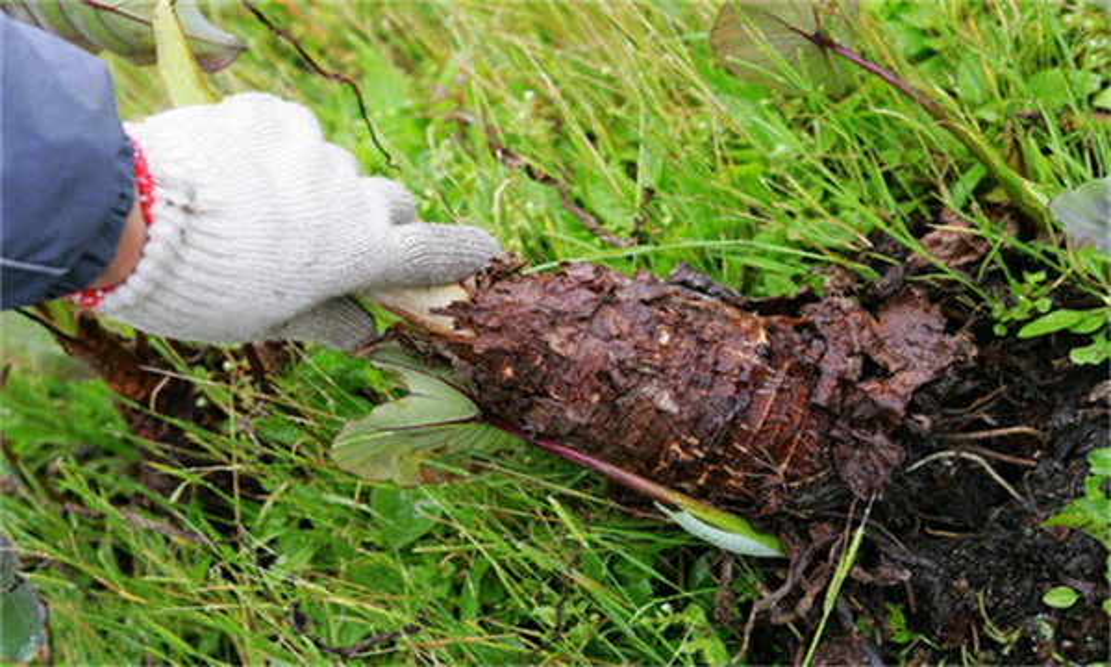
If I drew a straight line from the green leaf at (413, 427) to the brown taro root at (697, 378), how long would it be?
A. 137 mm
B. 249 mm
A. 137 mm
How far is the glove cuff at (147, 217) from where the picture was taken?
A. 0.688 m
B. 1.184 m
A. 0.688 m
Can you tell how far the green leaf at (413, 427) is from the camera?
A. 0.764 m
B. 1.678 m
A. 0.764 m
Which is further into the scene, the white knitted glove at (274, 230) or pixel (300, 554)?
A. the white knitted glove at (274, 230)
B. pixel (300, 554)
B. pixel (300, 554)
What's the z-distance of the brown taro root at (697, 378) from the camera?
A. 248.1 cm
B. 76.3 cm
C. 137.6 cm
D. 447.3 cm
B. 76.3 cm
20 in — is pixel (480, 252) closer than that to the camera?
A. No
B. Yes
A. No
